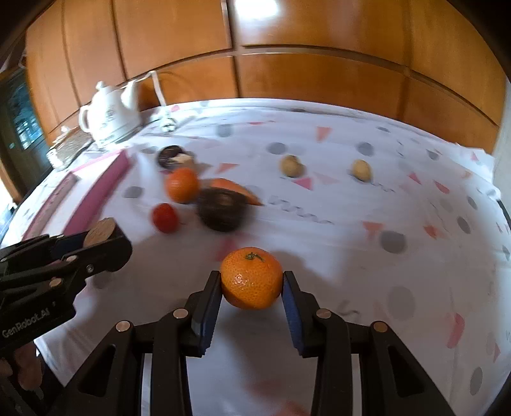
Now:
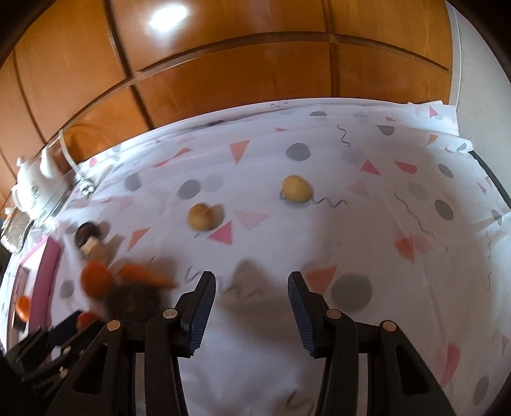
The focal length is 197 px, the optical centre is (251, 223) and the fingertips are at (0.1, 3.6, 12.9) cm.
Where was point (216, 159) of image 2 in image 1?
[302, 134]
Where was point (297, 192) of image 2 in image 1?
[363, 172]
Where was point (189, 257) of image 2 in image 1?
[276, 189]
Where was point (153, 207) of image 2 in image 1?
[242, 151]
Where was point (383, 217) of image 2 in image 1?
[418, 209]
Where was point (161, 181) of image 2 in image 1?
[251, 137]
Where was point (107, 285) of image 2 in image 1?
[194, 191]
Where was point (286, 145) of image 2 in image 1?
[358, 141]
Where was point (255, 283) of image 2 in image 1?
[327, 217]
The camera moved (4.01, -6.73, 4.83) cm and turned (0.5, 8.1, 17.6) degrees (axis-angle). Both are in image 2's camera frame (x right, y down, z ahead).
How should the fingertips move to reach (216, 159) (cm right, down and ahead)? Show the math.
Same point in image 1: (302, 134)
Lens distortion: too large to triangulate
Depth ≈ 23.6 cm
Right of the camera ≈ -4.3 cm
Down from the camera ≈ -8.0 cm
Offset = (right, down, depth) - fingertips = (-4.3, -8.0, 23.6) - (0.1, 3.6, 12.9) = (-4.4, -11.6, 10.7) cm
Between the fingers? no
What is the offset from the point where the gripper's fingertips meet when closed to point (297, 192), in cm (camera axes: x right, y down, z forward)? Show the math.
Same point in image 1: (363, 172)
Lens distortion: too large to triangulate
Depth ≈ 17.6 cm
Right of the camera ≈ 4.3 cm
Down from the camera ≈ -2.8 cm
Offset = (right, down, depth) - fingertips = (4.3, -2.8, 17.6) - (0.1, 3.6, 12.9) = (4.2, -6.4, 4.7) cm
Between the fingers? no
